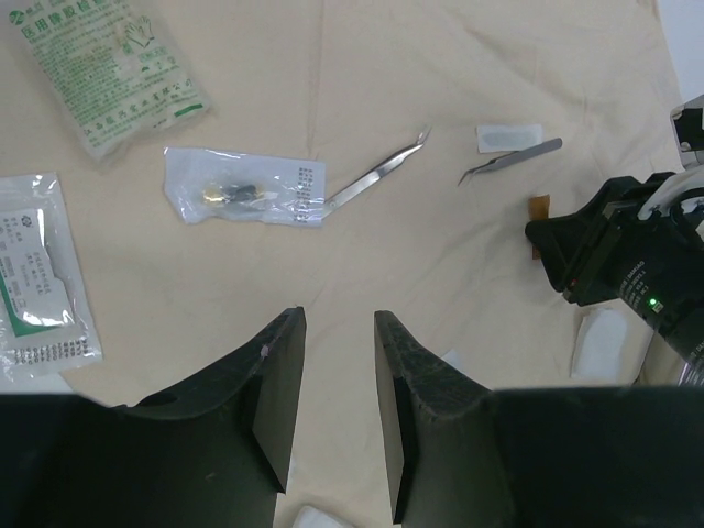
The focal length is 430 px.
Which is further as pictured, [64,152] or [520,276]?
[520,276]

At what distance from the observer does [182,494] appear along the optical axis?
0.051 m

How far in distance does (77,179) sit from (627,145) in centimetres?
47.6

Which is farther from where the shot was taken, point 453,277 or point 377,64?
point 453,277

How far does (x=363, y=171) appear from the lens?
34.1cm

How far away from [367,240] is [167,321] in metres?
0.162

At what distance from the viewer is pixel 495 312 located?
39.2 centimetres

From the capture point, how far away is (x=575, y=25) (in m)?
0.390

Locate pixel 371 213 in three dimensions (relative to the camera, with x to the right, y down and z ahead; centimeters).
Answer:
(1.3, -4.5, 34.7)

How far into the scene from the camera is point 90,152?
0.869 feet

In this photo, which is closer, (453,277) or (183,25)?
(183,25)

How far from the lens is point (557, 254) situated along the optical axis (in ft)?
1.130

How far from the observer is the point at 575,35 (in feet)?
1.281

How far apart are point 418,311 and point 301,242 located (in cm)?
11.6

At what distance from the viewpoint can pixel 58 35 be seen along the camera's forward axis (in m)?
0.250

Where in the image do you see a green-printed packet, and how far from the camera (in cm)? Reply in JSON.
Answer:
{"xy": [111, 66], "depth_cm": 25.7}

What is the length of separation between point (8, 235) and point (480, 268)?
0.350 m

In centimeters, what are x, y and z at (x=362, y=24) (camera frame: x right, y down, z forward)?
(0.6, -18.9, 33.0)

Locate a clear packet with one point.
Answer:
(241, 187)
